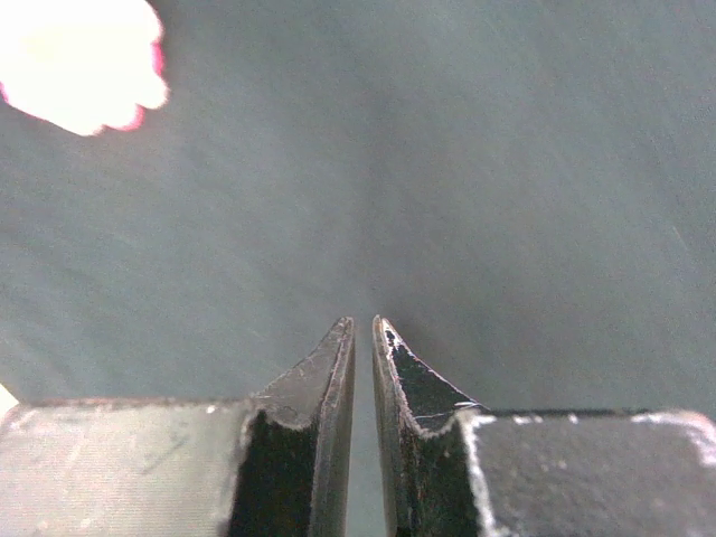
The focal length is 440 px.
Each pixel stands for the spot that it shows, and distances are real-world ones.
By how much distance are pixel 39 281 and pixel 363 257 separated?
14.4cm

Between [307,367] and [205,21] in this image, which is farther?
[205,21]

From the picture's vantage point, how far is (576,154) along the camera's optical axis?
5.97 inches

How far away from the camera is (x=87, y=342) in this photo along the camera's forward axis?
7.78 inches

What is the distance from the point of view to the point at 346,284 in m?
0.176

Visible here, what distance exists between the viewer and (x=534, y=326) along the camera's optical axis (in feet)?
0.565

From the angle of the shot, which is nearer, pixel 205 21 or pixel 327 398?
pixel 327 398

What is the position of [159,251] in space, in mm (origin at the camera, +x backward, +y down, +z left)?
(-180, -10, 86)

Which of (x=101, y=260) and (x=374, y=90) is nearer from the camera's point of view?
(x=374, y=90)

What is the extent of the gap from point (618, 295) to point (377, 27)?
131mm

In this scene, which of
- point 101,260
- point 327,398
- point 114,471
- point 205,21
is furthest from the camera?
point 101,260

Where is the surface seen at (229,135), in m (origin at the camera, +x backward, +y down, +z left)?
(-0.163, -0.052, 0.051)

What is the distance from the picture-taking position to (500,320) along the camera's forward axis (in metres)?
0.173

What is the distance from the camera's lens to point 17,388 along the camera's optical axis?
0.690ft

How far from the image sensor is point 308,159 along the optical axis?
16.3cm

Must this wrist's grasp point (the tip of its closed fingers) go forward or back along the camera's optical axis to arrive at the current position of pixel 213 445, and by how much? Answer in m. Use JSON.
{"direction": "back", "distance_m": 0.117}

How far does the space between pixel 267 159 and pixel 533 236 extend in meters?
0.103

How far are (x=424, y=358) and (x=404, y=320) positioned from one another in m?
0.019

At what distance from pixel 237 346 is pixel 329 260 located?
5.7 centimetres

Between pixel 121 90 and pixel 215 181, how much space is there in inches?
1.85

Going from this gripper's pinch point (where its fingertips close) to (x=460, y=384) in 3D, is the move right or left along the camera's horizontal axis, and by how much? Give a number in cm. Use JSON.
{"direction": "right", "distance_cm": 4.0}

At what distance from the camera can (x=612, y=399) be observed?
6.97 inches

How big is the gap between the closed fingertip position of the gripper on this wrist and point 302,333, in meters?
0.044

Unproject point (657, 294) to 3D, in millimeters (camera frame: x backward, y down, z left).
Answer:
(-164, 7, -109)

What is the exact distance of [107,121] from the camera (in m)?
0.166

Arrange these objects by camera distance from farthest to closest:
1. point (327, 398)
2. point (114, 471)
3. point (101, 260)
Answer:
point (101, 260) → point (327, 398) → point (114, 471)

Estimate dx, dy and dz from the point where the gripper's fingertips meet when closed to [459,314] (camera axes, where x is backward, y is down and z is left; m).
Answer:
(-0.025, -0.002, -0.038)
